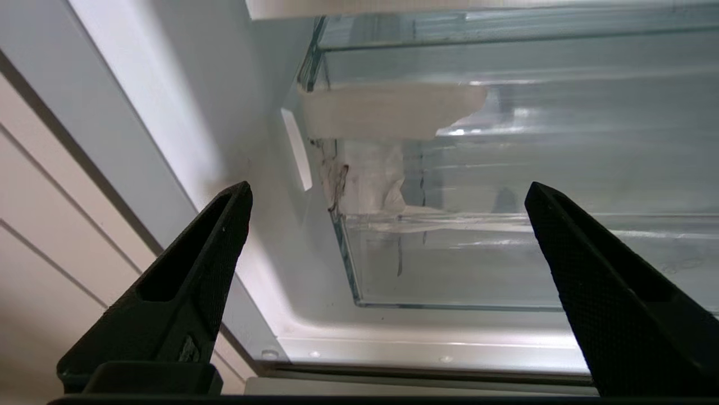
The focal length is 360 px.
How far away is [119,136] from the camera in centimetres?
12.2

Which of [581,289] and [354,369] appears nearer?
[581,289]

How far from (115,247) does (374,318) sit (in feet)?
0.531

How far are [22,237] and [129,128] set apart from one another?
0.530ft

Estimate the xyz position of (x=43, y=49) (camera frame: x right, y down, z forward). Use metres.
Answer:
(-0.086, -0.042, 0.099)

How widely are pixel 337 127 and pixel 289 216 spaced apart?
6.2 cm

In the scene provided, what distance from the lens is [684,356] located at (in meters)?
0.062

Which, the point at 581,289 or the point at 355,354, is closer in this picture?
the point at 581,289

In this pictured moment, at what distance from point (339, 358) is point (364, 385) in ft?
0.075

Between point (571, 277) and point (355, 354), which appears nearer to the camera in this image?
point (571, 277)

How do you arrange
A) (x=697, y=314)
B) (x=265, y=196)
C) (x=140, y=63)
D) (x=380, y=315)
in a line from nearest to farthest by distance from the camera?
(x=697, y=314) → (x=140, y=63) → (x=265, y=196) → (x=380, y=315)

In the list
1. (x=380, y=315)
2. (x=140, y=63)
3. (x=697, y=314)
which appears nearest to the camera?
(x=697, y=314)

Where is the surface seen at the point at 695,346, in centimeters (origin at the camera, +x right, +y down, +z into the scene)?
(5.9, 2.5, 6.4)

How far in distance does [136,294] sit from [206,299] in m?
0.015

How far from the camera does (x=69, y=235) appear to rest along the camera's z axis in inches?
8.32

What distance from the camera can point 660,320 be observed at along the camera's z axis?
0.224 feet

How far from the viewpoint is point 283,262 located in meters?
0.196

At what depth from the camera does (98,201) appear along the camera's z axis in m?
0.188

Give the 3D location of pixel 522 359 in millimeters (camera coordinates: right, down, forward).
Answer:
(98, 95, 220)

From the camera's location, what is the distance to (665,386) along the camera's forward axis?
2.58 inches

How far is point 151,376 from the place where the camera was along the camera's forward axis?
0.058 m

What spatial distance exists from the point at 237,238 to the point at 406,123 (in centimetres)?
6.7

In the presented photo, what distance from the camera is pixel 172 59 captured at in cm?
10.7
